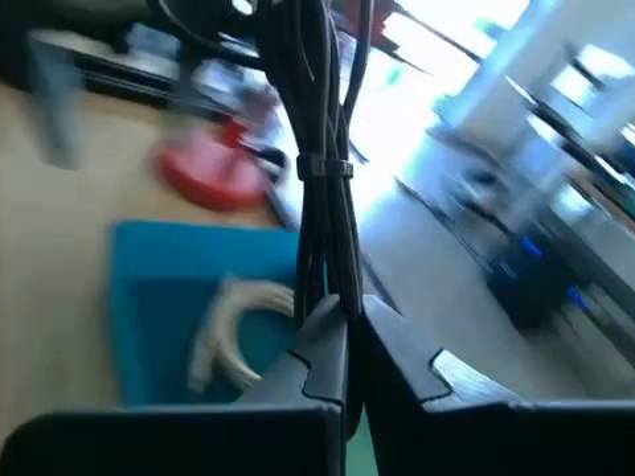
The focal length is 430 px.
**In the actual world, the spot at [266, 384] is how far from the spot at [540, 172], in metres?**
3.952 metres.

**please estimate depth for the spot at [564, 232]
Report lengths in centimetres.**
298.3 centimetres.

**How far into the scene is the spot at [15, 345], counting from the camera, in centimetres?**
31.8 centimetres.

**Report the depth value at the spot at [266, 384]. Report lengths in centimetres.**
6.3 centimetres.

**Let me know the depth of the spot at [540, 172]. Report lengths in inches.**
138.4 inches.

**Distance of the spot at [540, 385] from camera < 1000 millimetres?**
No.

